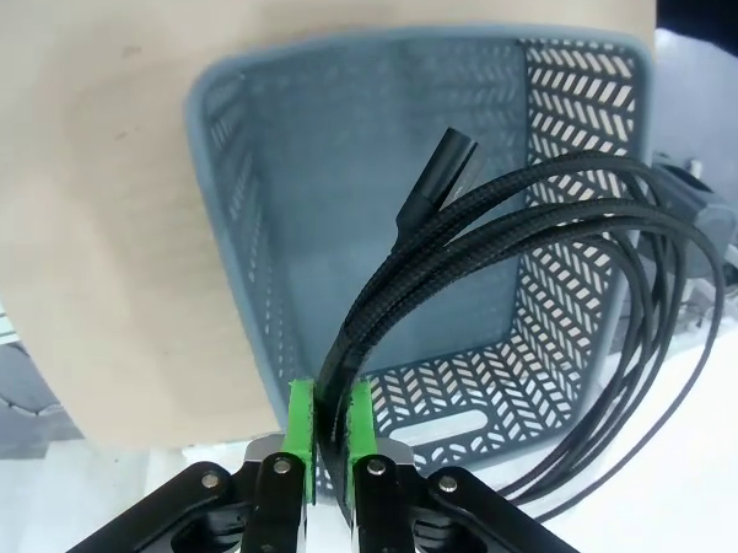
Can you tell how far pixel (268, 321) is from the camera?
It's 24.8 cm away.
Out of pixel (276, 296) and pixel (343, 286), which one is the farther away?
Farther: pixel (343, 286)
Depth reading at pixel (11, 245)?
Maybe 27.6 cm.
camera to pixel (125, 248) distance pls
Maybe 30.3 cm.
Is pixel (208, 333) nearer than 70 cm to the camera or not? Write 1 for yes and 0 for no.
1
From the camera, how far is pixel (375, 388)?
Close to 39.2 cm.
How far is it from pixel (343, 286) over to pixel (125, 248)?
It's about 17.3 cm.
